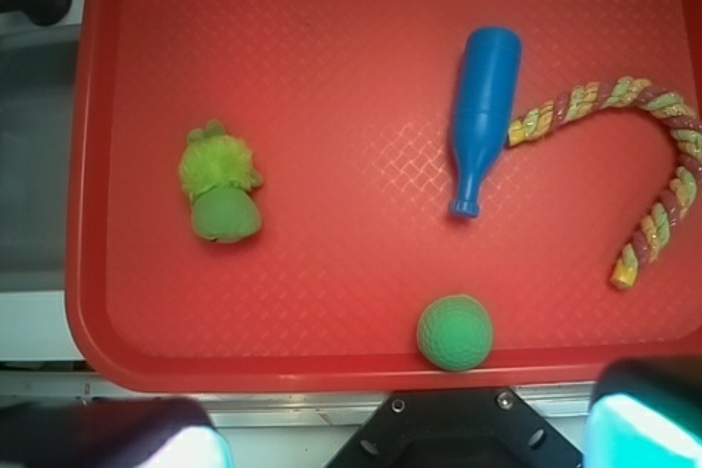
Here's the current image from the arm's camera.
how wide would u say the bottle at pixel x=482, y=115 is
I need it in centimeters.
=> Somewhere near 3.2 cm.
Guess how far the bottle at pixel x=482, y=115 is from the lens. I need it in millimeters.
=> 267 mm or so.
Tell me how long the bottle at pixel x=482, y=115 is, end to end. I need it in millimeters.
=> I'd say 110 mm.
